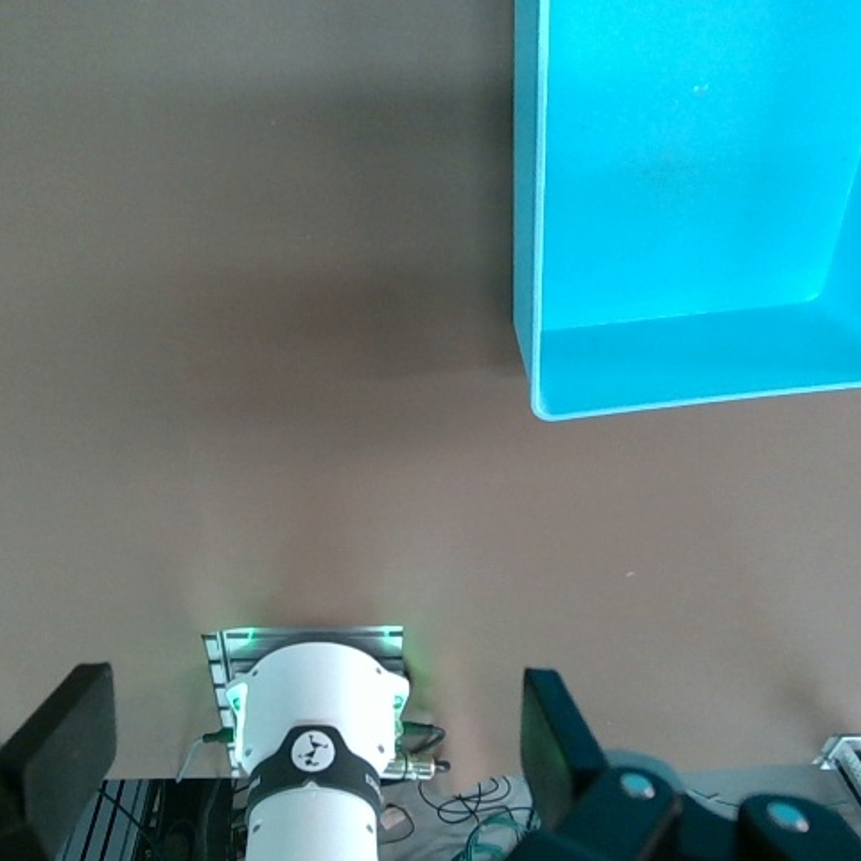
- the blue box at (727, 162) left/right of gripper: right
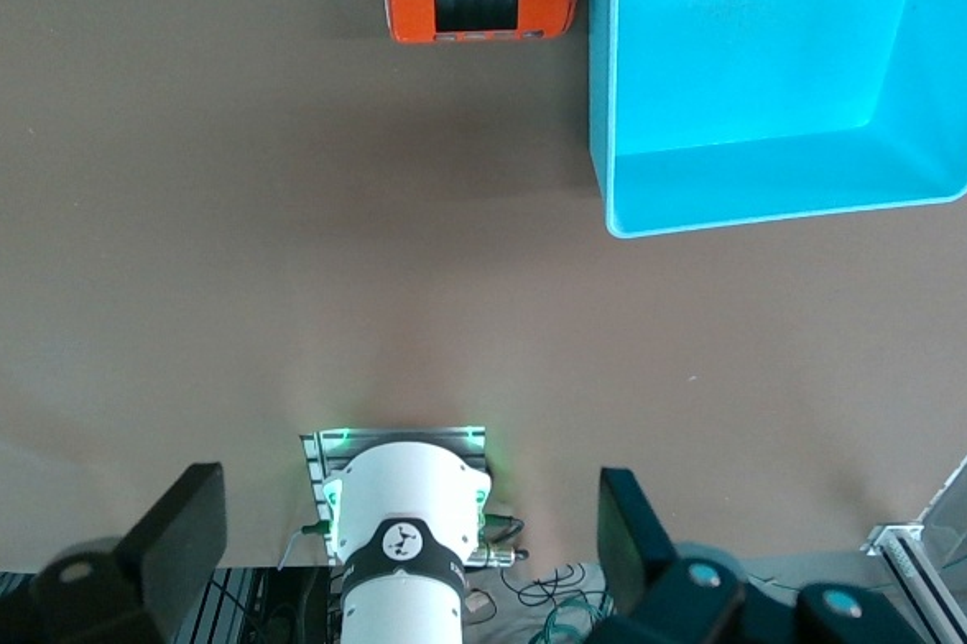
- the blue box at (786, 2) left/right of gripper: right
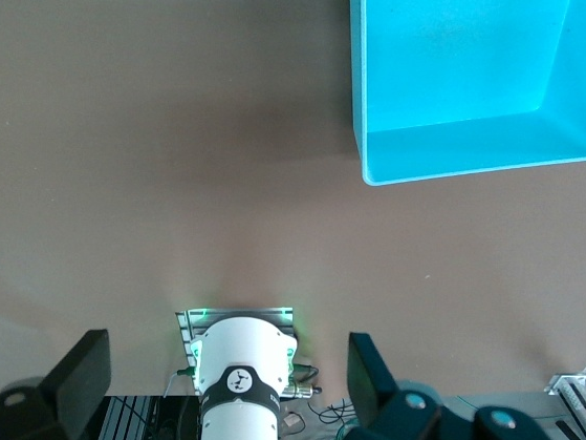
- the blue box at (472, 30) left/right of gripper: right
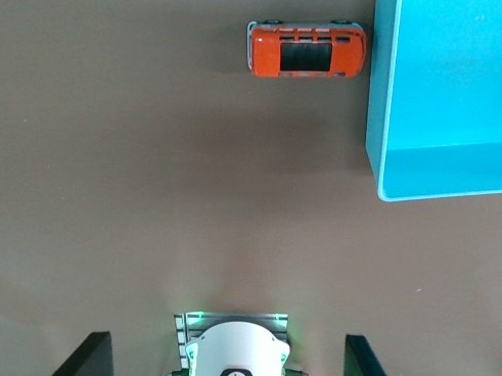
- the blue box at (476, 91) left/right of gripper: right
